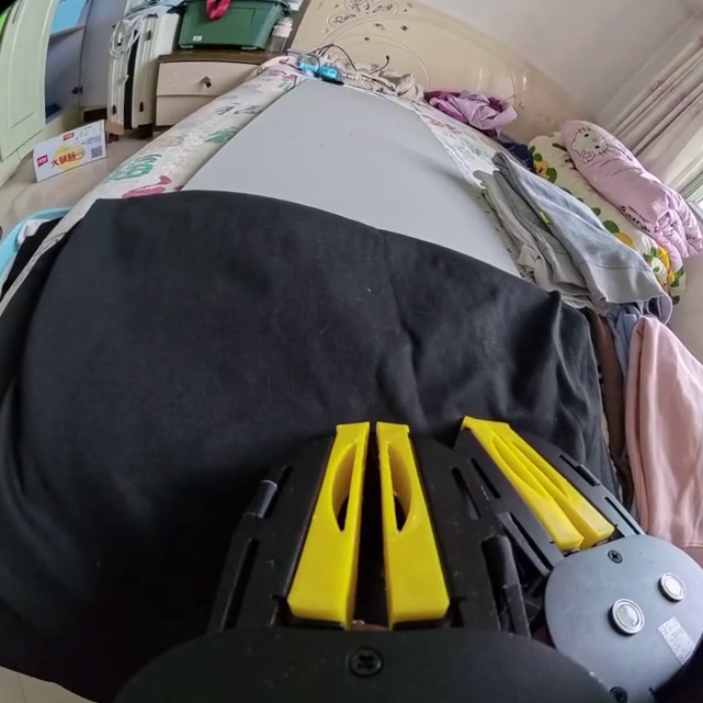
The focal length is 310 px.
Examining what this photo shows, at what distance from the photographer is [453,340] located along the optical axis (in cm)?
23.1

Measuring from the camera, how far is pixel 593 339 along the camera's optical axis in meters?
0.439

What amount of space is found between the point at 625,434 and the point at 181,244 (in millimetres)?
575

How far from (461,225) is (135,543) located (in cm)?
56.4

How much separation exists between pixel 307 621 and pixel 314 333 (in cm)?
15.9

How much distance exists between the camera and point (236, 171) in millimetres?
367

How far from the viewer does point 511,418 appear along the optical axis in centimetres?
21.4

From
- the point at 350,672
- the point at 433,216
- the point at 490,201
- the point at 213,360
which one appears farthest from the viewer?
the point at 490,201

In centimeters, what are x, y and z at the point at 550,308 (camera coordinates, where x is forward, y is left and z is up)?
(33.7, -24.2, 6.4)

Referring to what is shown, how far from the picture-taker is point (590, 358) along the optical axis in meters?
0.307

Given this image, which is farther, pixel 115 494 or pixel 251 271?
pixel 251 271

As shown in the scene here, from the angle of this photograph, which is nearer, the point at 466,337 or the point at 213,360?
the point at 213,360

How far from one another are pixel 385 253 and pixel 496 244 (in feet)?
1.165

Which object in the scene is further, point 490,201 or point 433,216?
point 490,201

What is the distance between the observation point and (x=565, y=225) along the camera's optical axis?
1.590 feet

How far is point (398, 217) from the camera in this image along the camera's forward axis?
1.375ft

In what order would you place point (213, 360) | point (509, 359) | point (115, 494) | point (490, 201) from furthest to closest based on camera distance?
1. point (490, 201)
2. point (509, 359)
3. point (213, 360)
4. point (115, 494)

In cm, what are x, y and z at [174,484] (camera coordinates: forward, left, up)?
(12.8, 8.8, -6.0)

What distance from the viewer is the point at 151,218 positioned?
0.718 feet

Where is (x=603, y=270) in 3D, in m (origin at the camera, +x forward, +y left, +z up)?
(0.434, -0.438, 0.170)

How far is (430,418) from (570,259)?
0.479 m

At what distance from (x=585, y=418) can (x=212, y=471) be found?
32.4cm

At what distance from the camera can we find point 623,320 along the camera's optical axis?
422mm
